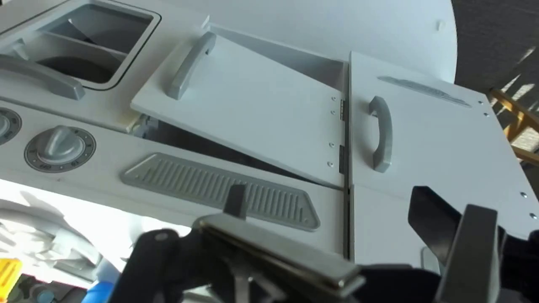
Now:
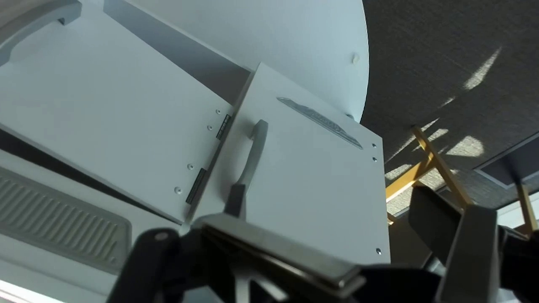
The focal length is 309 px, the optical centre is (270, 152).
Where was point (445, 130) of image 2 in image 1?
[531, 85]
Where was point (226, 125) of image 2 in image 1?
[344, 108]
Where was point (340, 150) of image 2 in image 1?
[450, 111]
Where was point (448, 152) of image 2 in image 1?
[538, 109]
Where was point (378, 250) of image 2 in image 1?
[522, 193]
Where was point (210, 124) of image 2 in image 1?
[332, 109]
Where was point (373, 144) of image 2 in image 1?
[479, 102]
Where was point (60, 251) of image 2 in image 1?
[267, 219]
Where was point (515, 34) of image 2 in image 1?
out of view
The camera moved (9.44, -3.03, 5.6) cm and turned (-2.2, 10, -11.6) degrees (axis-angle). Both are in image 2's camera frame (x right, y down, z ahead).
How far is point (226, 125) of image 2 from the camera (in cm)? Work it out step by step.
Same point in image 1: (344, 108)
Lens distortion: small
Corrected for the turn = (344, 108) rotated by (2.2, -10, 11.6) degrees = (298, 107)
Parallax in x = 298 − 226 = 72 px
Pixels from centre = 298 − 270 = 28 px
Depth = (focal length × move right − pixels from centre × move ahead) / parallax = (309 × 9.44 − 28 × 5.6) / 72 = (2916.96 − 156.8) / 72 = 2760.16 / 72 = 38.3 cm
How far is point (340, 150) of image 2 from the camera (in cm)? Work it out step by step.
Same point in image 1: (450, 111)
Lens distortion: small
Corrected for the turn = (450, 111) rotated by (2.2, -10, 11.6) degrees = (390, 132)
Parallax in x = 390 − 340 = 50 px
Pixels from centre = 390 − 270 = 120 px
Depth = (focal length × move right − pixels from centre × move ahead) / parallax = (309 × 9.44 − 120 × 5.6) / 50 = (2916.96 − 672) / 50 = 2244.96 / 50 = 44.9 cm
